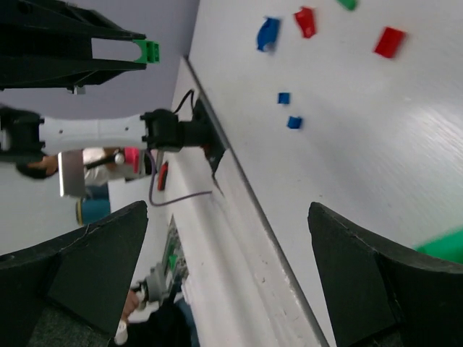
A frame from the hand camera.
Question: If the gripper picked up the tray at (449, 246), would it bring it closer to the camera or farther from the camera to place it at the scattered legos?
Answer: farther

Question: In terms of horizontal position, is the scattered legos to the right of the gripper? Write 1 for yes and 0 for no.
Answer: 1

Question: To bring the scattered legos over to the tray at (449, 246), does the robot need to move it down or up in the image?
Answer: down

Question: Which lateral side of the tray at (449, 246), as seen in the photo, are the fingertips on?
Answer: left

